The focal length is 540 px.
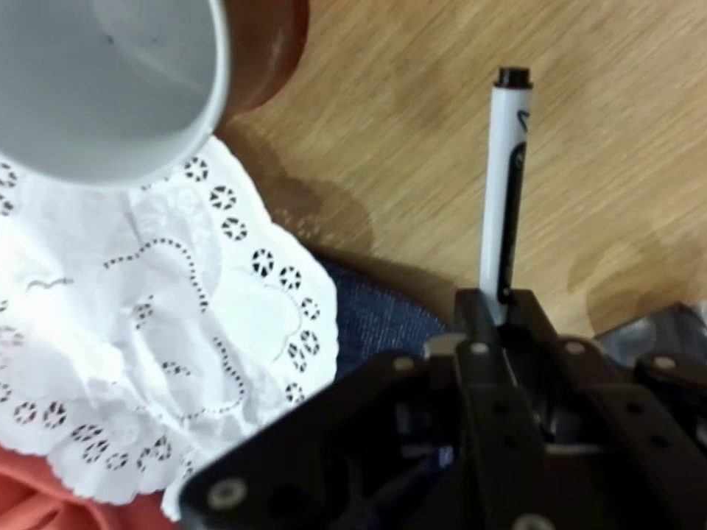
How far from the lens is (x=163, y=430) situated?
0.332m

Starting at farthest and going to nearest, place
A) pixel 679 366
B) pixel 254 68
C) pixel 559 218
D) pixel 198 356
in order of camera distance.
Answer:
pixel 198 356, pixel 559 218, pixel 254 68, pixel 679 366

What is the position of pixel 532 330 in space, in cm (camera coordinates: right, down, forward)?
(4.7, 1.7, 13.7)

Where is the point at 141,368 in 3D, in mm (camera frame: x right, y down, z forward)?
(-110, 54, 290)

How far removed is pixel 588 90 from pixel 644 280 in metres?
0.097

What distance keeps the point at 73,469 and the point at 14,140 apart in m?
0.217

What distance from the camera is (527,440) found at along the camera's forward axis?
8.7cm

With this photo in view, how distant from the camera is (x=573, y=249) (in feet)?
0.814

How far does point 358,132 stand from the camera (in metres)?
0.238

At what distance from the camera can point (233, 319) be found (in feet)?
0.917

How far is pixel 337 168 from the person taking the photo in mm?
248

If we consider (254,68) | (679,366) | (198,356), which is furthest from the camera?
(198,356)

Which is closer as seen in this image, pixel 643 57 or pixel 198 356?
pixel 643 57

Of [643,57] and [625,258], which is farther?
[625,258]

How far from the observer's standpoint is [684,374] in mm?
110

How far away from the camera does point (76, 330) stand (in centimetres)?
28.9

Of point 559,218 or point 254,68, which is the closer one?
point 254,68

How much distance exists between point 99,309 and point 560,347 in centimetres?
23.2

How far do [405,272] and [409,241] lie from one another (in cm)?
1.8

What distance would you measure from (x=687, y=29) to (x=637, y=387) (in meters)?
0.167

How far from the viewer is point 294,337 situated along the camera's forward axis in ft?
0.882

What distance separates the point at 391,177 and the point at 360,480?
0.161m

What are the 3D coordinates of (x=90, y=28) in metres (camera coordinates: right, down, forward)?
(-0.102, -0.092, 0.220)
